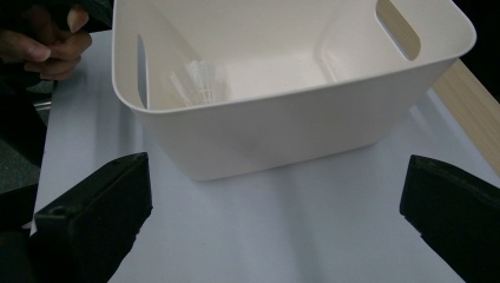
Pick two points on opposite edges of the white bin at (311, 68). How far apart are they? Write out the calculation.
True size ≈ 22.9 cm
Opposite edges: (116, 90), (426, 90)
Apparent size = 426 - 116 = 310 px
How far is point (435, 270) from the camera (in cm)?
24.0
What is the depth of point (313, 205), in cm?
27.2
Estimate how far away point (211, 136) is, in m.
0.189
